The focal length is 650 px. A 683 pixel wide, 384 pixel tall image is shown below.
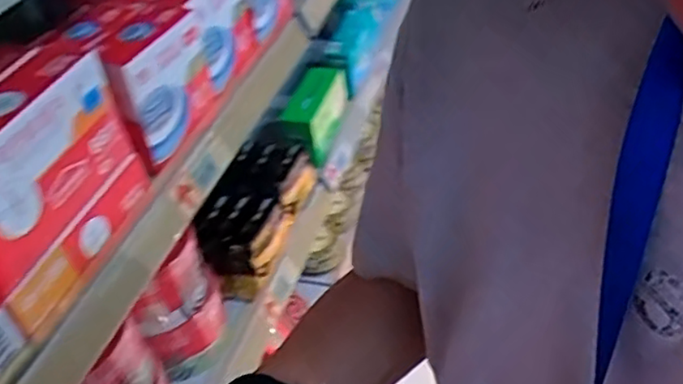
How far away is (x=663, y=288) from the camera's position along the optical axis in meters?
0.22

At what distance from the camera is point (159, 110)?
613 millimetres

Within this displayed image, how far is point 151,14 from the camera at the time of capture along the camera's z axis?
0.63 metres

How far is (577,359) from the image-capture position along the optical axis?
26.8cm

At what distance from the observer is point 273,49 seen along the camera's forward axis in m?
0.81

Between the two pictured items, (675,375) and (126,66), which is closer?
(675,375)

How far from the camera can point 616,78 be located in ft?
0.73

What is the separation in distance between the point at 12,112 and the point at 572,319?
395mm

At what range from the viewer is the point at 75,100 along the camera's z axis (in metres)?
0.51

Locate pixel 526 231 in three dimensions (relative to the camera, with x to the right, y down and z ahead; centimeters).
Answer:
(7.9, 1.7, 27.7)

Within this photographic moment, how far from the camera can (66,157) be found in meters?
0.50

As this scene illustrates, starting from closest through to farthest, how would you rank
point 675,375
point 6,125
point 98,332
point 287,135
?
point 675,375
point 6,125
point 98,332
point 287,135

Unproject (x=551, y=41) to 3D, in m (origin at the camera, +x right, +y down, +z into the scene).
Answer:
(0.081, -0.058, 0.250)

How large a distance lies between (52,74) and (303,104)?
0.60 m

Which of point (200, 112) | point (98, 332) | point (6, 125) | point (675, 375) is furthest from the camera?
point (200, 112)

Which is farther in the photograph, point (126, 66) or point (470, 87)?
point (126, 66)

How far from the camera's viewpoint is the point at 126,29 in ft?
2.00

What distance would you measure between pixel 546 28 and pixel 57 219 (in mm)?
402

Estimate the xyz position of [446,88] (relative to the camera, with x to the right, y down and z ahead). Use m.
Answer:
(0.049, -0.049, 0.304)

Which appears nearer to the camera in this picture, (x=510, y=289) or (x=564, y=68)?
(x=564, y=68)

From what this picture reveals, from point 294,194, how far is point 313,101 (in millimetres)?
171

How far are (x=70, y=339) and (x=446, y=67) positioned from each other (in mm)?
385

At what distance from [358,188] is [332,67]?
34.3cm
